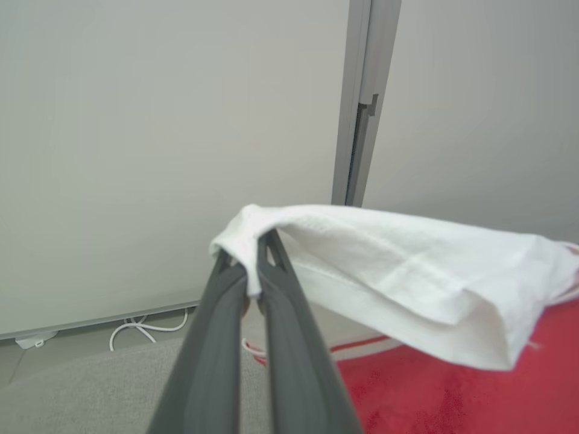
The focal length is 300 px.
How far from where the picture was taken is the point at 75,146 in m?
0.412

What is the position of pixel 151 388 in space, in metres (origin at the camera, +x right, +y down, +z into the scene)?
(-0.131, 0.164, 0.270)

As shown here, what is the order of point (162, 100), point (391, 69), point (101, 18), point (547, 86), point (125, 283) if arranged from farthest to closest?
point (125, 283) > point (547, 86) > point (391, 69) > point (162, 100) > point (101, 18)

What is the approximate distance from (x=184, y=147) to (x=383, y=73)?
32.0cm

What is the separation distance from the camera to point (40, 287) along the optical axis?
0.585 metres

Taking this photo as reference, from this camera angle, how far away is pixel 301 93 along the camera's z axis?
0.434m

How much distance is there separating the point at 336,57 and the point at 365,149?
16.8 cm

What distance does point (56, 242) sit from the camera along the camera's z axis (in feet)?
1.698

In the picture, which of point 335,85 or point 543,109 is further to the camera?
point 543,109

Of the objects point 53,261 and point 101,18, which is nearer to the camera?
point 101,18

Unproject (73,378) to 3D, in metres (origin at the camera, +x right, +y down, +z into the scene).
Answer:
(-0.221, 0.168, 0.281)

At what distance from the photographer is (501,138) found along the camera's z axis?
21.98 inches

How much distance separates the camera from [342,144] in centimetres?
50.7

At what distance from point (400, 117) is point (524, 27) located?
20.4 cm

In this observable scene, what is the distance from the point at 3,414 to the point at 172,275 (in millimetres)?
386

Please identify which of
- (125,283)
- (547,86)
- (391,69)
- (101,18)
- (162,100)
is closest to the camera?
(101,18)

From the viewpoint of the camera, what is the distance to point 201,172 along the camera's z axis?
48.5cm

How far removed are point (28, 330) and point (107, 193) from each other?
43.4 cm

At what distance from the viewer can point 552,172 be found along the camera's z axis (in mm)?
637

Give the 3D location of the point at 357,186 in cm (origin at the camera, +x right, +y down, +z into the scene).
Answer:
(12.7, -5.7, 57.4)

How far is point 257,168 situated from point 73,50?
30.2cm

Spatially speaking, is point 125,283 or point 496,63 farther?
point 125,283

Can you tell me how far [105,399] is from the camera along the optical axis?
263 mm
